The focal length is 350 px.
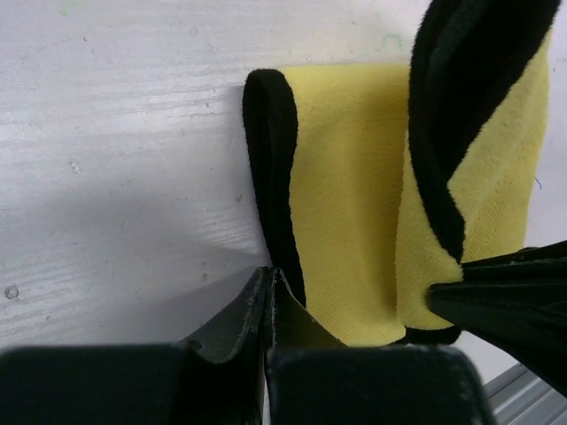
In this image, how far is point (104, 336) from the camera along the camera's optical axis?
128 millimetres

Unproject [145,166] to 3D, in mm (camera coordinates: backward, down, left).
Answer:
(-129, -18, 54)

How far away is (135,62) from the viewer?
0.124 m

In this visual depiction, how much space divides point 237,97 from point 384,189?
3.03 inches

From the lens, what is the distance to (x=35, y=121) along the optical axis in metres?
0.113

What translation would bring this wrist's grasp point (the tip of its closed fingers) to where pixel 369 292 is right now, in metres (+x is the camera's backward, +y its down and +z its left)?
(-0.016, 0.012, -0.047)

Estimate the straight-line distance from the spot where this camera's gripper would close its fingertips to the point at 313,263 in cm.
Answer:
1.9

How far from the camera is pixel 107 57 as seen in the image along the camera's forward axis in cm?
12.0

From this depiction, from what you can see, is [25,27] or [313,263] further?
[313,263]

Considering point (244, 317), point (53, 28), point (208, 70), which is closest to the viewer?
point (244, 317)

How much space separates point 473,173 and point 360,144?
4.9 centimetres

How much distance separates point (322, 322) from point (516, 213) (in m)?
0.123

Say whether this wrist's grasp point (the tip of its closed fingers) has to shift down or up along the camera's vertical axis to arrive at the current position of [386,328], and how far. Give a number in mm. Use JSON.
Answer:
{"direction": "down", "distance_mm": 32}

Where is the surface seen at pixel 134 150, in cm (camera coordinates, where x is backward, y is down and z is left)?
(-12.7, -2.4, 5.7)

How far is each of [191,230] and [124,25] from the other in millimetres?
78

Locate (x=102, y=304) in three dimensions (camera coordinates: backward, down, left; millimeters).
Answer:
(-127, 33, 69)

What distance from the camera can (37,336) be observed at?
118 millimetres

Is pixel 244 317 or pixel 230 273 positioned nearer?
pixel 244 317

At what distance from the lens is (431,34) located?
0.339ft

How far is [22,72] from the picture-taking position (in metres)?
0.110

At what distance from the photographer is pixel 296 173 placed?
144 millimetres

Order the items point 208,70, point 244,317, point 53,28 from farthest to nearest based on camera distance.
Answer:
1. point 208,70
2. point 53,28
3. point 244,317

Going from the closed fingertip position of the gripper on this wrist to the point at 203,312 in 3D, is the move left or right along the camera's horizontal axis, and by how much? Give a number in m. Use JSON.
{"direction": "left", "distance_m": 0.028}

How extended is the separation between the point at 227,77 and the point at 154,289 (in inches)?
3.53

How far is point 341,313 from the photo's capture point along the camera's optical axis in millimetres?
160

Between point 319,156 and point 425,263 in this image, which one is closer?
point 425,263

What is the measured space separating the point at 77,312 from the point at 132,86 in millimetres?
84
